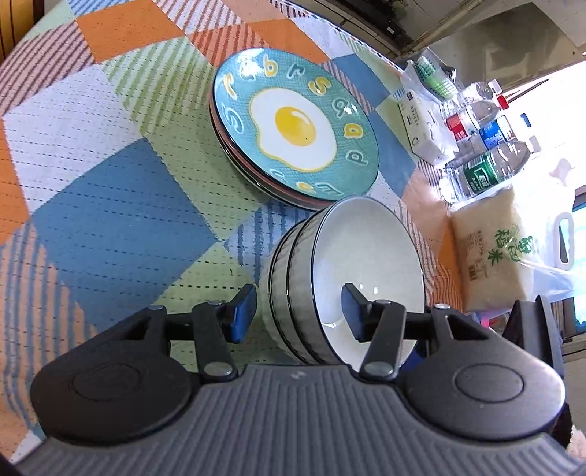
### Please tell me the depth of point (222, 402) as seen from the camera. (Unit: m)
The camera is 0.049 m from point (222, 402).

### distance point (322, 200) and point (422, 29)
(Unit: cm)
I get 152.6 cm.

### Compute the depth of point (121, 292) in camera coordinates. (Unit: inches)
It's roughly 6.4 in from the lens.

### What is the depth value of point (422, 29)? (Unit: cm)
Close to 109.6 cm.

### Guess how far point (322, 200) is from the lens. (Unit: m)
Depth: 0.230 m.

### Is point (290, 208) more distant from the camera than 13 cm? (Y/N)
Y

